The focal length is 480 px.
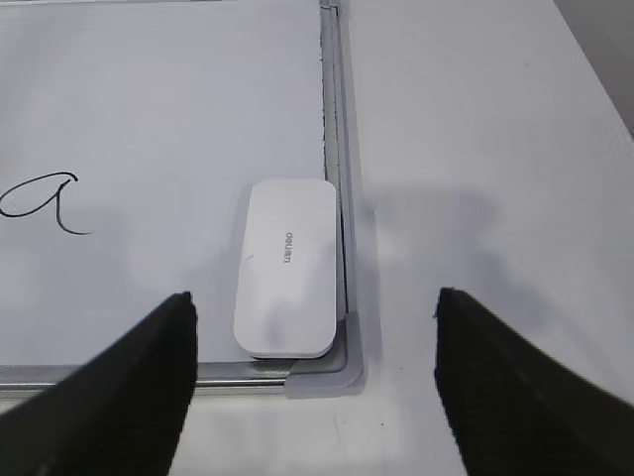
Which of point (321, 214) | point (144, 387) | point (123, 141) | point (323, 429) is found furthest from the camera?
point (123, 141)

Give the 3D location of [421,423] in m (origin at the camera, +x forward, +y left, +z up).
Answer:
(0.292, -0.061, -0.122)

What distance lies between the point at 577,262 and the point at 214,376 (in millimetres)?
263

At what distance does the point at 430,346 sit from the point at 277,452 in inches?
4.54

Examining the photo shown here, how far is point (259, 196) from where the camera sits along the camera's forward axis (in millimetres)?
345

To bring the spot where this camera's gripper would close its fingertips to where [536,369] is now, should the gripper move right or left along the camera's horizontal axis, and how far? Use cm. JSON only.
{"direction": "right", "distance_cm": 3.8}

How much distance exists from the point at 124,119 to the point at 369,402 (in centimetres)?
32.5

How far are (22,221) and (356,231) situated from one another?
256 millimetres

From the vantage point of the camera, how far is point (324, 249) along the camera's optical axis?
0.315 m

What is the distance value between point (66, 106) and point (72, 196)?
11.7cm

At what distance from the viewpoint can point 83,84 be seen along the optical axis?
47.6cm

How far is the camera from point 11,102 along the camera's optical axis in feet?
1.517

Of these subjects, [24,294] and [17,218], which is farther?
[17,218]

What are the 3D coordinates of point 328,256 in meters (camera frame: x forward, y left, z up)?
(0.312, -0.006, -0.024)

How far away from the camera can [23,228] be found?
0.373 metres

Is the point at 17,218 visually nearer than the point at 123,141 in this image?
Yes

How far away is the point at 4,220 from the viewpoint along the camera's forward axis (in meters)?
0.377

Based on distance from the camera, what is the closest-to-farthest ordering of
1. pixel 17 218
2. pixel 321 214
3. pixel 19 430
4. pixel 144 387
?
pixel 19 430 → pixel 144 387 → pixel 321 214 → pixel 17 218

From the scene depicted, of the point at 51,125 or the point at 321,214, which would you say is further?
the point at 51,125

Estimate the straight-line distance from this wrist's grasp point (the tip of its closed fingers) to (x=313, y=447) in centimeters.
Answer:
19.7

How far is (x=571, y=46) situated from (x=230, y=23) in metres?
0.357

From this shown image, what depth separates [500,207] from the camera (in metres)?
0.383

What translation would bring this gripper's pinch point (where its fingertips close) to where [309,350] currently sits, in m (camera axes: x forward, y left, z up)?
(0.160, 0.004, -0.050)

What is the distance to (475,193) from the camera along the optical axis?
391 mm

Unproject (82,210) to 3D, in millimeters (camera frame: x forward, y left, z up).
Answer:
(382, 184, 7)

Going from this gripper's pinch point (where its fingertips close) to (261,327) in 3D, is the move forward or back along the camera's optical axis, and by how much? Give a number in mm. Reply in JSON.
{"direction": "forward", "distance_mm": 166}

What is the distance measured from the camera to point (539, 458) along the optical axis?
7.2 centimetres
